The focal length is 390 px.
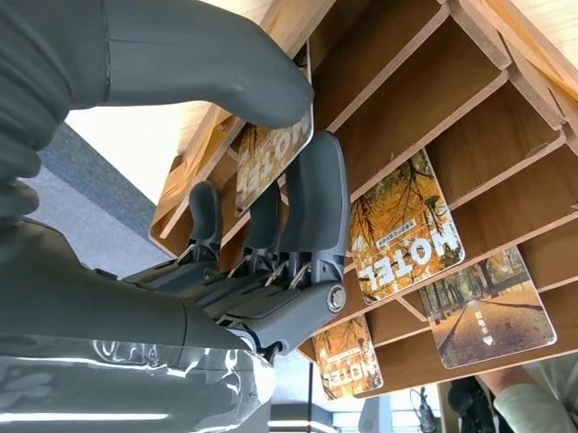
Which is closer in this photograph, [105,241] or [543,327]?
[543,327]

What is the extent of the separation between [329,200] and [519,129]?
68 millimetres

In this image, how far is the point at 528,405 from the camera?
1.793ft

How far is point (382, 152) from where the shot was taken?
14.7 cm

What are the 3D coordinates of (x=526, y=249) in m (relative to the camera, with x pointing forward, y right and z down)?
(0.153, 0.098, 0.014)

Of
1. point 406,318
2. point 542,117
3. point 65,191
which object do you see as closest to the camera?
point 542,117

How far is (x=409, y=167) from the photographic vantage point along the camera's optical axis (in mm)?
154

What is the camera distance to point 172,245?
237mm

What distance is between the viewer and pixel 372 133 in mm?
157

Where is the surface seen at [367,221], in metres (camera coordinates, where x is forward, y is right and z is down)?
(0.171, 0.035, 0.002)

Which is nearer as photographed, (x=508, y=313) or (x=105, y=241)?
(x=508, y=313)

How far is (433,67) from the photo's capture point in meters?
0.138

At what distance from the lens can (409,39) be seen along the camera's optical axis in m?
0.118

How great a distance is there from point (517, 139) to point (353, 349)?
0.147m

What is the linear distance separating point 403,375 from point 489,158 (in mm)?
139

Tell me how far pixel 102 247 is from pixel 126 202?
27.1cm

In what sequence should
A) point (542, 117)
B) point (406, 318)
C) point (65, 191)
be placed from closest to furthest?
point (542, 117) < point (406, 318) < point (65, 191)

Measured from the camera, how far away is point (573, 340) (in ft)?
0.487

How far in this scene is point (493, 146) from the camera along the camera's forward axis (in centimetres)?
13.2

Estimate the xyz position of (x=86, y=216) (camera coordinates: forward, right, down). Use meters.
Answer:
(1.741, -0.877, -0.001)

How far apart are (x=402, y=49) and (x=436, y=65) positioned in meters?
0.025

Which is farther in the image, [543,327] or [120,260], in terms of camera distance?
[120,260]

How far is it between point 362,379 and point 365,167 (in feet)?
0.419
